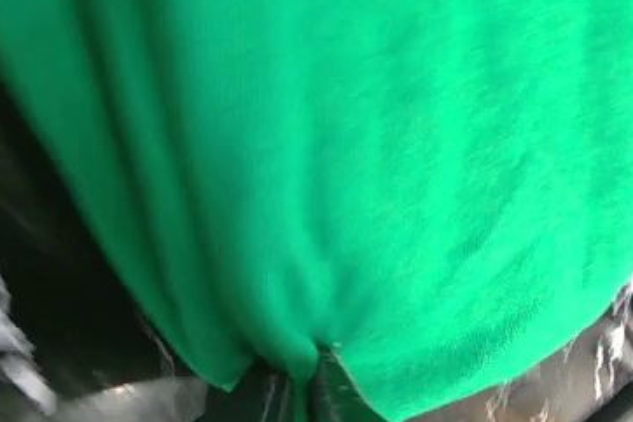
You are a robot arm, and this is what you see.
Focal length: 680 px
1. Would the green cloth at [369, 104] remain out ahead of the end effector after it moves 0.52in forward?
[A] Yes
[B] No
[A]
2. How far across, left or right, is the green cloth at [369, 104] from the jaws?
0.5in right
